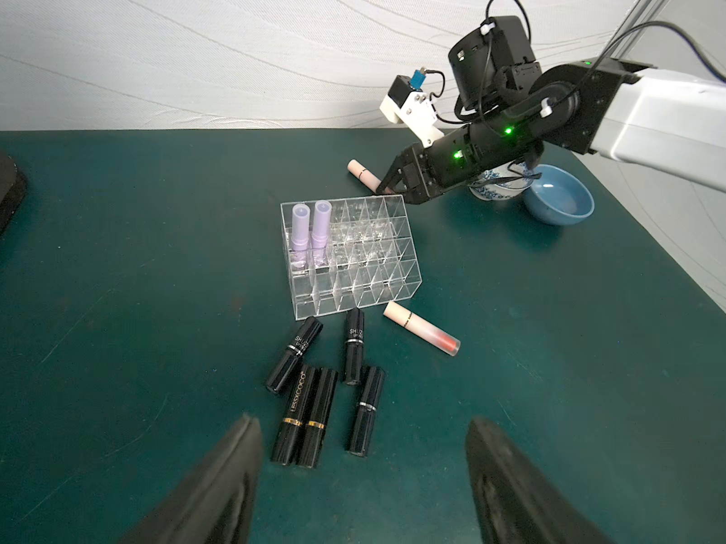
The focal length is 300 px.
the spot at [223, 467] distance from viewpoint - 7 centimetres
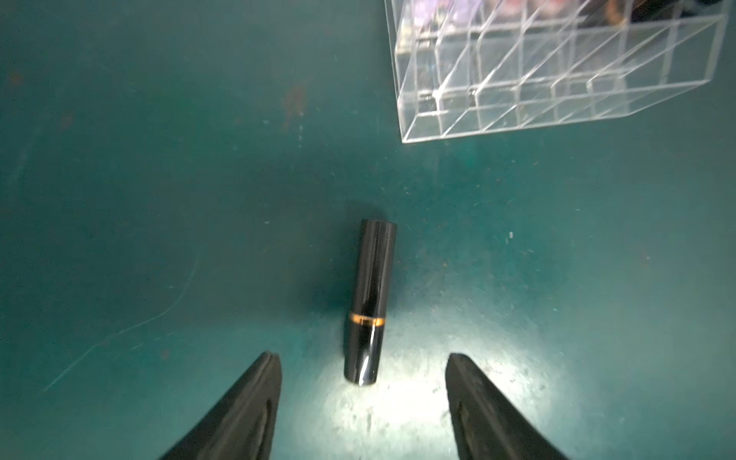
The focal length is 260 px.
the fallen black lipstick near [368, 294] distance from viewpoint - 13 centimetres
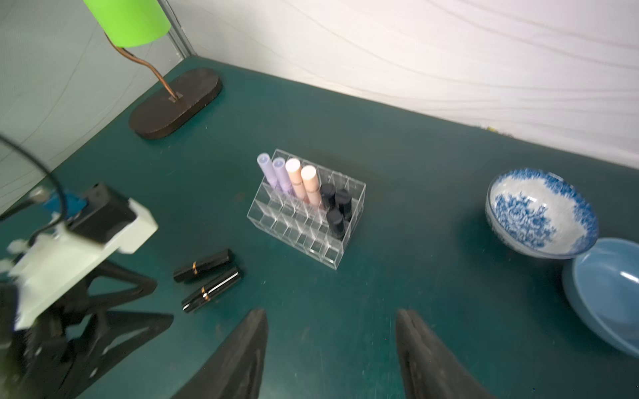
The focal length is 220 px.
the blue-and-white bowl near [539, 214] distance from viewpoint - 31 centimetres
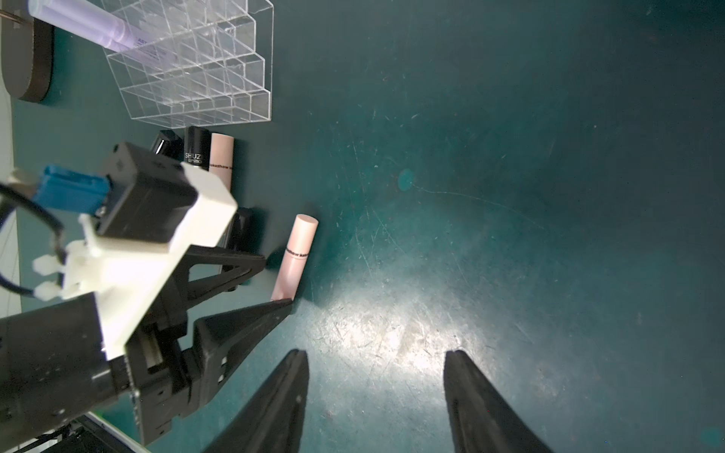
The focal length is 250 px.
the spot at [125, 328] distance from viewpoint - 13 centimetres
